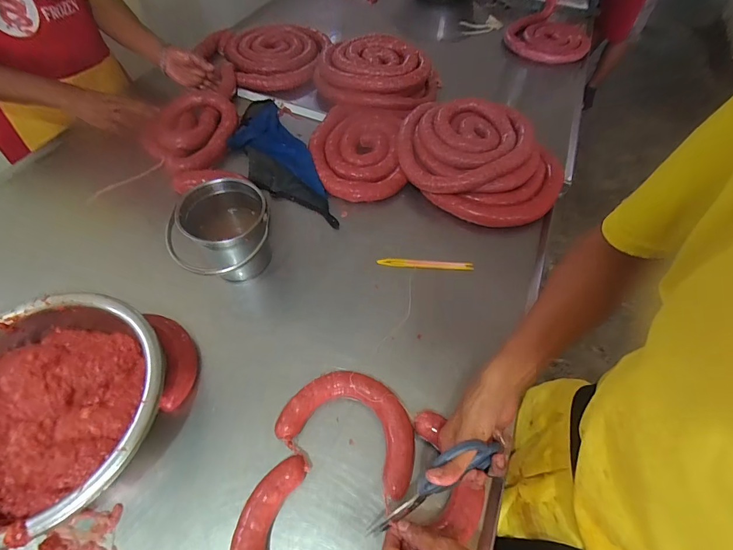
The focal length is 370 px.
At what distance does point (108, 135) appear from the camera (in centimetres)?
78.1

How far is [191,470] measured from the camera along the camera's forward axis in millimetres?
494

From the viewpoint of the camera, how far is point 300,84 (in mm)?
1027

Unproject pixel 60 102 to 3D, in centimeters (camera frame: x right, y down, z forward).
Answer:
(-62.0, -34.9, 74.8)

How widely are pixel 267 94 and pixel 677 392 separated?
3.286ft

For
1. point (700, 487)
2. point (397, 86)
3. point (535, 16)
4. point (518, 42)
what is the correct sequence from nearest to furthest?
point (700, 487) < point (397, 86) < point (518, 42) < point (535, 16)

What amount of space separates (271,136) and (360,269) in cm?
37.8

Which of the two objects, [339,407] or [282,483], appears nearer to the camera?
[282,483]

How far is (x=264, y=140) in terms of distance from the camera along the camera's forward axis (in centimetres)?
82.4

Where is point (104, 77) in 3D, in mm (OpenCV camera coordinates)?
(-691, -521, 974)

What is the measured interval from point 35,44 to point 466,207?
95.7 centimetres

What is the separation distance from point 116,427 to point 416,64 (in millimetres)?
974

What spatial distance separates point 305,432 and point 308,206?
438mm

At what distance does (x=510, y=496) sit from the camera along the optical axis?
0.487 meters

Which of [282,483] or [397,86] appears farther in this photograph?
[397,86]

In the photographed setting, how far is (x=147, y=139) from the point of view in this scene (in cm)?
80.5

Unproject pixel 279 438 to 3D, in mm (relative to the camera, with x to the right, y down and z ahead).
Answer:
(-119, 223, 506)

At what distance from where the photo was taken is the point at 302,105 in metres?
0.942

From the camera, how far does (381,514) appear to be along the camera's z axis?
1.576ft

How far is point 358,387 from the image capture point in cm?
53.8

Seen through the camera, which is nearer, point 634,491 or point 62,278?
point 634,491

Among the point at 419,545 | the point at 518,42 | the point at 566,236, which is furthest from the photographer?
the point at 566,236

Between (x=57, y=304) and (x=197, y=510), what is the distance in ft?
1.105
